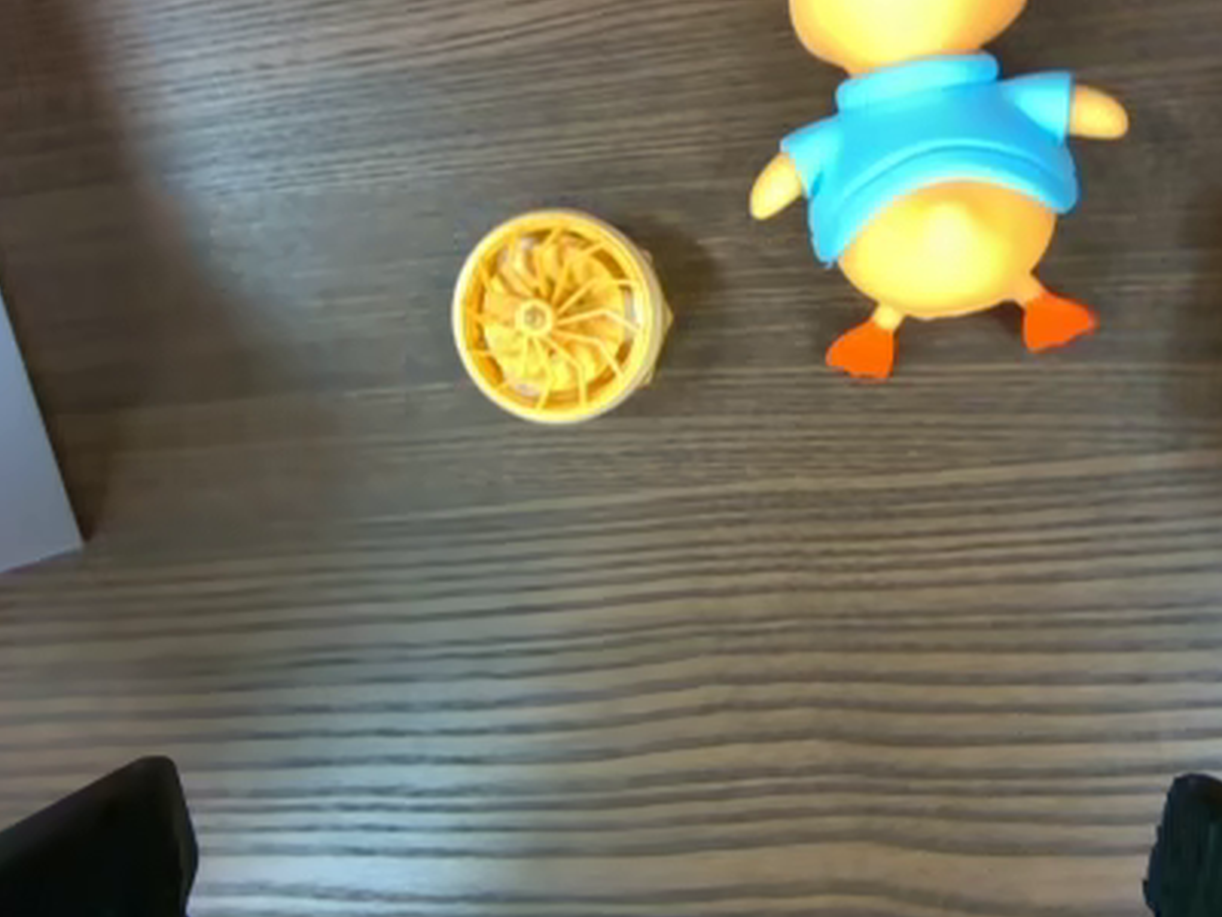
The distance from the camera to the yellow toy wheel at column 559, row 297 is 237 mm.
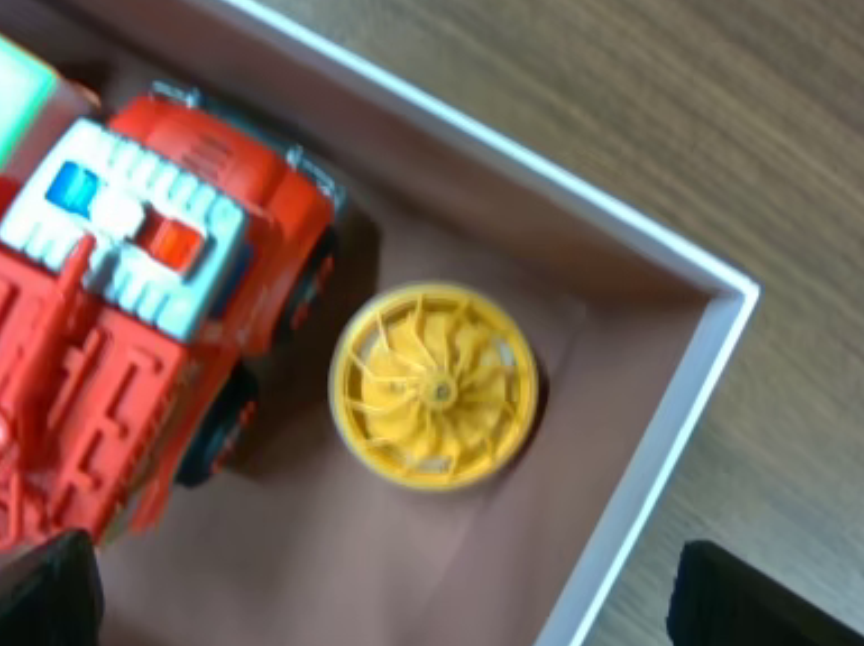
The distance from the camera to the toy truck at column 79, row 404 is 126 mm.
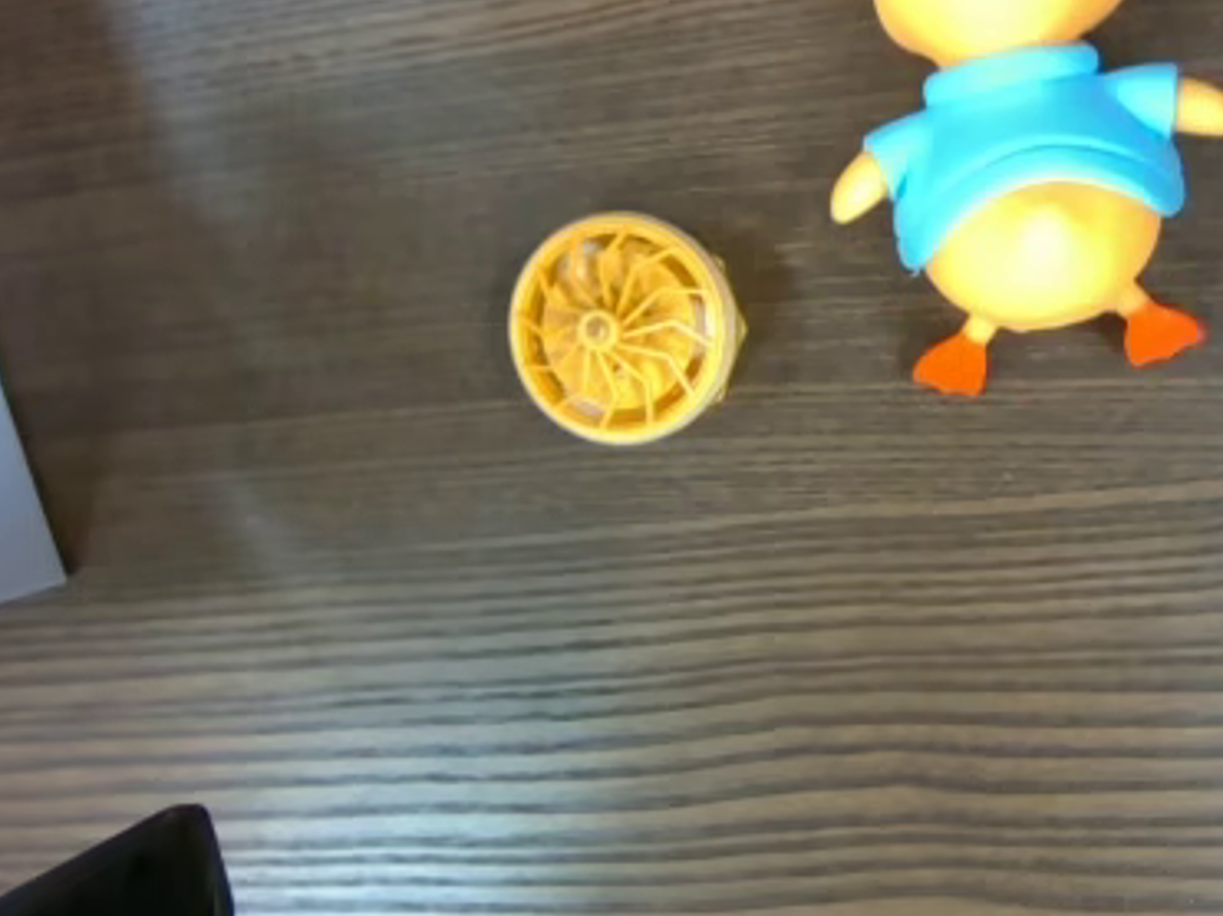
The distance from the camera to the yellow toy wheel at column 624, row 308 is 237 mm.
